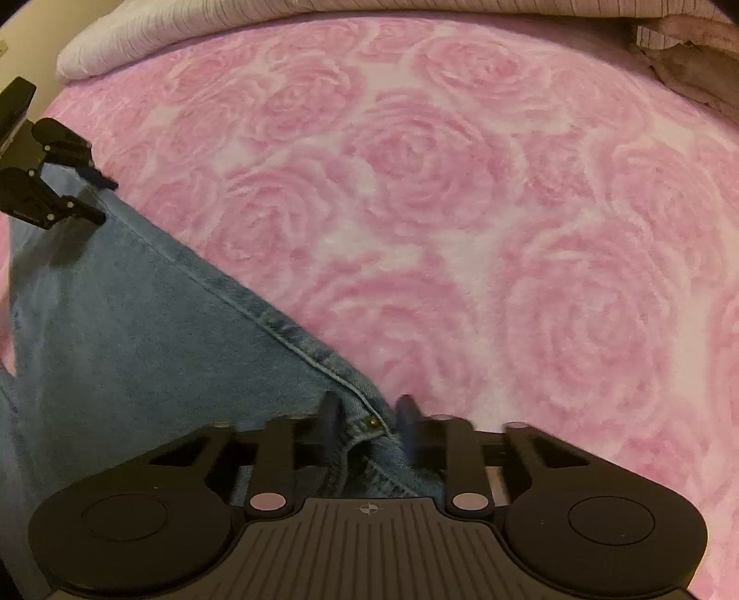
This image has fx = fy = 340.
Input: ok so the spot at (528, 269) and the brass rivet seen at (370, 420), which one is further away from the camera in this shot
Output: The spot at (528, 269) lies farther out.
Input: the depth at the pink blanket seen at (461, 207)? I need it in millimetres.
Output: I'd say 194 millimetres.
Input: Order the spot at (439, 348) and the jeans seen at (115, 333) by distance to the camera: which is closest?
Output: The spot at (439, 348) is in front.
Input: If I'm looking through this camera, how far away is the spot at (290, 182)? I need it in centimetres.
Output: Around 23.0 centimetres.
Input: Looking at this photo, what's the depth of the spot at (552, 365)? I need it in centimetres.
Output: Roughly 15.2 centimetres from the viewpoint.
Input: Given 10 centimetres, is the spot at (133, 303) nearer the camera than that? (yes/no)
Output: no
